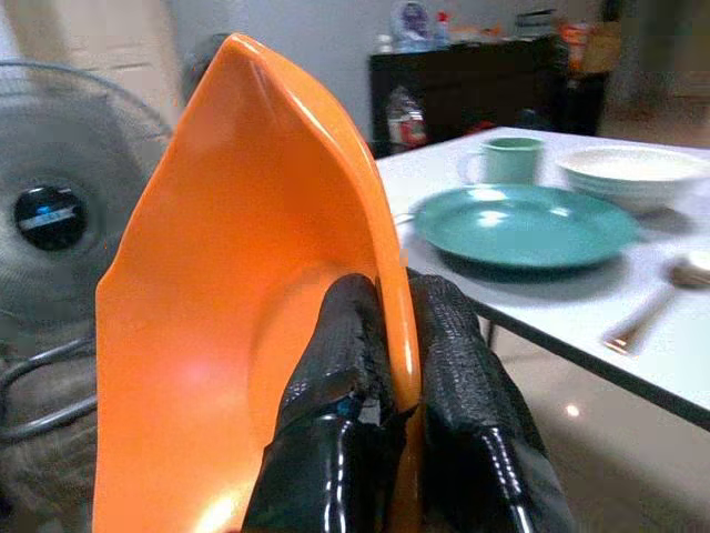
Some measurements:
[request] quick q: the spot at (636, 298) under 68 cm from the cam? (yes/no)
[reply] Yes.
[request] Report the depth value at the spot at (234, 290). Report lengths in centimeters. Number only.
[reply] 19.0
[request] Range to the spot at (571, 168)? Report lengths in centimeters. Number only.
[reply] 58.6
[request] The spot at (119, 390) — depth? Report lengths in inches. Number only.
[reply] 7.9
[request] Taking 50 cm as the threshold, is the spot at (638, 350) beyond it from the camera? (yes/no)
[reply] No.
